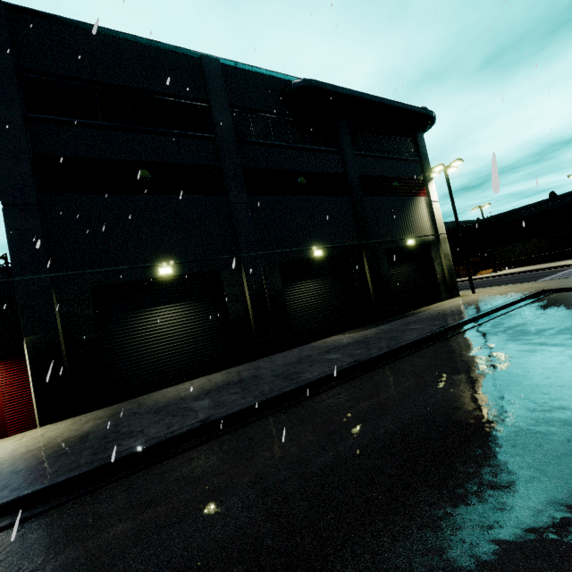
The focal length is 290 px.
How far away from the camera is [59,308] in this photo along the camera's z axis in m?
10.0

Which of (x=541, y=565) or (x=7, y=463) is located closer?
(x=541, y=565)

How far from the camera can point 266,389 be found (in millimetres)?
8422

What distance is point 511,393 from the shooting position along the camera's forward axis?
5750 mm

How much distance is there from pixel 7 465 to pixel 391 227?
20.3 meters

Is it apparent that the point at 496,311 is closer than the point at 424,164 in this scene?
Yes

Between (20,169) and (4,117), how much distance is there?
1.85m

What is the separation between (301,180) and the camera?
1586cm

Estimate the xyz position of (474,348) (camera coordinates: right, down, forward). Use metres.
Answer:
(6.05, 2.00, 9.20)

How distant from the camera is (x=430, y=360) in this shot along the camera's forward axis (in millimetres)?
8844

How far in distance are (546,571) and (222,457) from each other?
15.6 feet

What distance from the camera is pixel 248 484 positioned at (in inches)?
179

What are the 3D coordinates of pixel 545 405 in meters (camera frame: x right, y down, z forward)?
(4.61, 2.12, 5.08)

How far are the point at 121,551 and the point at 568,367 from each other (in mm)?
9007

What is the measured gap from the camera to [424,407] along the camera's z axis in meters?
5.89

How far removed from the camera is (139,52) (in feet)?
41.4

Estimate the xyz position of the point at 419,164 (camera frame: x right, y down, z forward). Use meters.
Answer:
(10.21, -9.32, 21.84)

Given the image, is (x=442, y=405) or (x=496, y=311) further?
(x=496, y=311)

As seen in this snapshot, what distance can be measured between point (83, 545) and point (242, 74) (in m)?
18.5

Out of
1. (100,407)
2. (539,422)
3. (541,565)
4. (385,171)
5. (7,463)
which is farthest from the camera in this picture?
(385,171)

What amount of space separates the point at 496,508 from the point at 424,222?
2079cm

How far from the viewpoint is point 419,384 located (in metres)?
7.14

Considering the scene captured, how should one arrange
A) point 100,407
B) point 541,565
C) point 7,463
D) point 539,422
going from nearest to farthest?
point 541,565 → point 539,422 → point 7,463 → point 100,407
